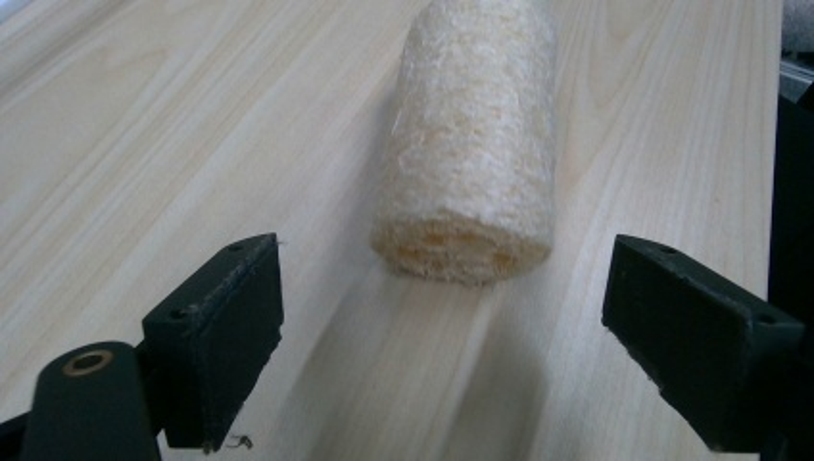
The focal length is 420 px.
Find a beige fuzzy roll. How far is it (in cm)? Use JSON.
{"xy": [465, 210], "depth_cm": 8.8}
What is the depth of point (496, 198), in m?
0.090
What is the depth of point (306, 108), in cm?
15.7
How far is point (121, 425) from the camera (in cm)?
4.9
